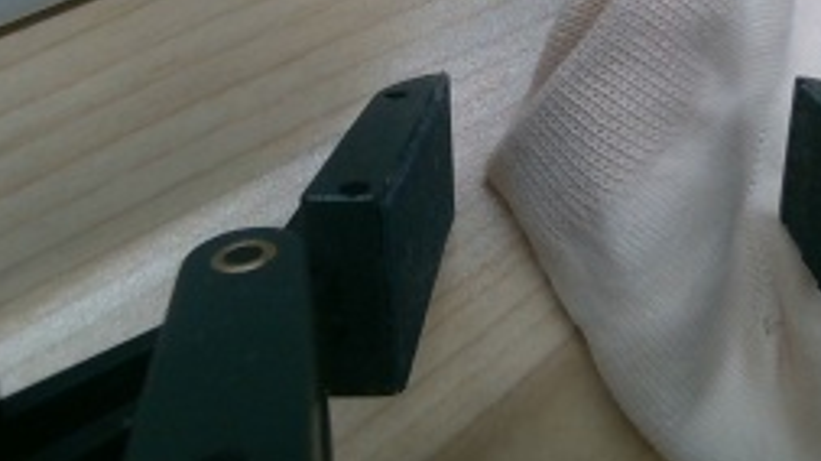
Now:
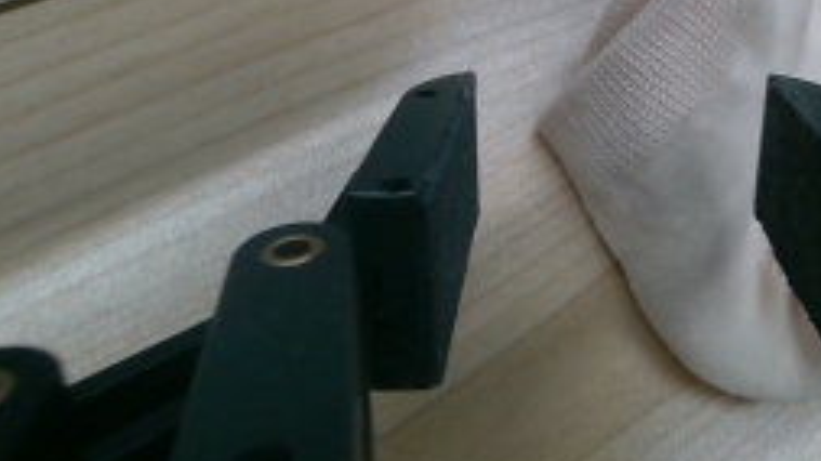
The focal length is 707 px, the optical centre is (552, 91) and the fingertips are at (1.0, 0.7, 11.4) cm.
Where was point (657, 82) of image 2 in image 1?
[605, 122]
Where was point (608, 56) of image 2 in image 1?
[549, 94]
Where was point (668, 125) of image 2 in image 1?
[622, 172]
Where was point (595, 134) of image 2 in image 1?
[542, 184]
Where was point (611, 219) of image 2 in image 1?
[567, 280]
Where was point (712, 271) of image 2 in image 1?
[682, 341]
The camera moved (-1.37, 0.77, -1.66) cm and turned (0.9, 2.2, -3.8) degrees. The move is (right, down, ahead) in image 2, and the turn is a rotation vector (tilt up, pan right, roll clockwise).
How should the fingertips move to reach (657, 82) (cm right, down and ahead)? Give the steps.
In image 1: (605, 122)
Lens distortion: small
Without the rotation = (605, 122) rotated by (-0.9, -2.2, 3.8) degrees = (575, 136)
Disparity in x = 575 - 657 = -82 px
Pixels from centre = 575 - 552 = 23 px
Depth = (focal length × move right - pixels from centre × move ahead) / disparity = (707 × (-1.37) - 23 × (-1.66)) / (-82) = (-968.59 - (-38.18)) / (-82) = -930.41 / (-82) = 11.3 cm
Right of the camera = (x - centre x) × depth / focal length = (657 - 552) × 11.3 / 707 = 1.7 cm
Down from the camera = (y - centre y) × depth / focal length = (82 - 91) × 11.3 / 707 = -0.1 cm
From the fingertips = (right, down, depth) - fingertips = (1.7, -0.1, 11.3) - (1.0, 0.7, 11.4) = (0.7, -0.8, -0.1) cm
Would closing now pinch that exact spot? yes
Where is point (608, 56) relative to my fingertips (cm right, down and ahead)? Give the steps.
In image 1: (549, 94)
Lens distortion: small
Without the rotation = (549, 94) rotated by (-0.9, -2.2, 3.8) degrees = (521, 104)
Disparity in x = 521 - 608 = -87 px
Pixels from centre = 521 - 552 = -31 px
Depth = (focal length × move right - pixels from centre × move ahead) / disparity = (707 × (-1.37) - (-31) × (-1.66)) / (-87) = (-968.59 - 51.46) / (-87) = -1020.05 / (-87) = 11.7 cm
Right of the camera = (x - centre x) × depth / focal length = (608 - 552) × 11.7 / 707 = 0.9 cm
Down from the camera = (y - centre y) × depth / focal length = (56 - 91) × 11.7 / 707 = -0.6 cm
From the fingertips = (right, down, depth) - fingertips = (0.9, -0.6, 11.7) - (1.0, 0.7, 11.4) = (-0.1, -1.3, 0.3) cm
Would closing now pinch that exact spot? maybe
